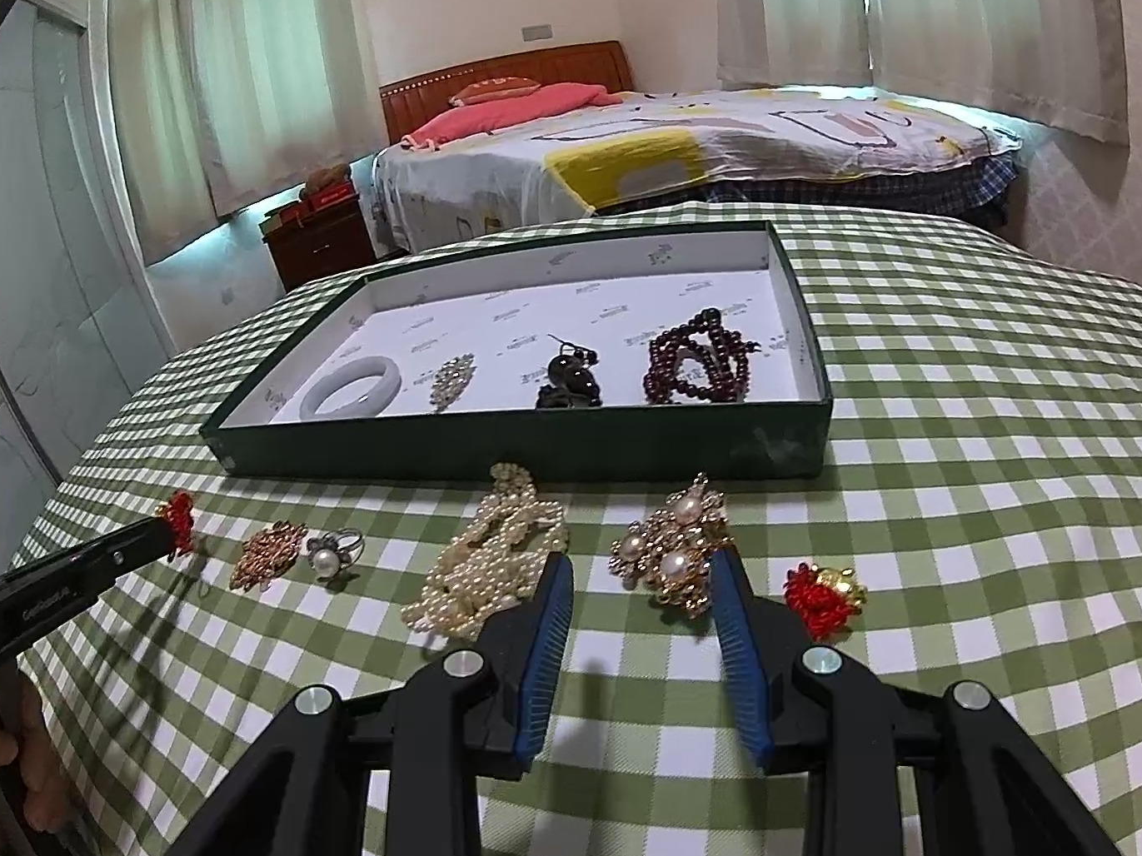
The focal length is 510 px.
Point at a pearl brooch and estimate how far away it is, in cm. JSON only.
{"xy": [665, 551], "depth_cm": 15.1}
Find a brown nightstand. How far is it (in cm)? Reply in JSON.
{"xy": [328, 243], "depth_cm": 175.7}
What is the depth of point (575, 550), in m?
0.17
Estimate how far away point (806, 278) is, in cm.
31.9
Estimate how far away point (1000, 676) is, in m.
0.11
